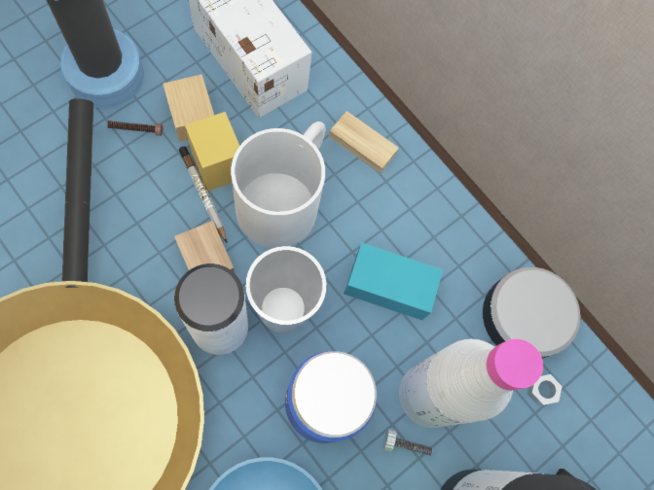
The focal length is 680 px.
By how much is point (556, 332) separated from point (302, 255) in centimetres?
25.0

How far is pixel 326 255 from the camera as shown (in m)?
0.668

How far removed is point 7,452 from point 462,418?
0.391 meters

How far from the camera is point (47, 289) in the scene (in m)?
0.593

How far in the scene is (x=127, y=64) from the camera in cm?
67.2

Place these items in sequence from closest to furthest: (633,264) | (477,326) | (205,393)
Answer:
(205,393)
(477,326)
(633,264)

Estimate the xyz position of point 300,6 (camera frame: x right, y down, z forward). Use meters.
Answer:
(-0.030, -0.264, 0.751)

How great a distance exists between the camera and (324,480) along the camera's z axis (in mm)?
606

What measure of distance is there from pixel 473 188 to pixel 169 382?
93.6 centimetres

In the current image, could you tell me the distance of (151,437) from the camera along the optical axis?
600 mm

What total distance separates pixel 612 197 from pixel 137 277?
0.773 metres

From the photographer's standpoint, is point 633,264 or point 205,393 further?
point 633,264

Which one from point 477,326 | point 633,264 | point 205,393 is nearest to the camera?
point 205,393

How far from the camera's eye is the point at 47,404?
1.968 ft

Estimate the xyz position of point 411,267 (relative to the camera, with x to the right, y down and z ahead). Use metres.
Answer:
(0.078, 0.021, 0.634)

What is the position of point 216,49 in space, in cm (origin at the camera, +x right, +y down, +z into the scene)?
(-11.4, -20.2, 69.7)

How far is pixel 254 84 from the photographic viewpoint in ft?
2.131

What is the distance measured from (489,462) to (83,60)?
532mm

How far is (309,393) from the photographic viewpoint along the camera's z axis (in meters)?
0.522

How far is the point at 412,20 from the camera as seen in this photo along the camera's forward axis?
1.235 meters

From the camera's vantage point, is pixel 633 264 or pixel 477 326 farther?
pixel 633 264

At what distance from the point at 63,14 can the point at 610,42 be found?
2.226 feet
